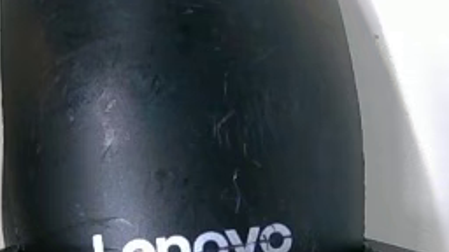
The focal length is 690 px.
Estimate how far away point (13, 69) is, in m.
0.109
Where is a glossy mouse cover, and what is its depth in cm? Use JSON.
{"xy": [183, 161], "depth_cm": 9.0}
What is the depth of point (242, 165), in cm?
9.0
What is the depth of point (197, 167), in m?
0.089
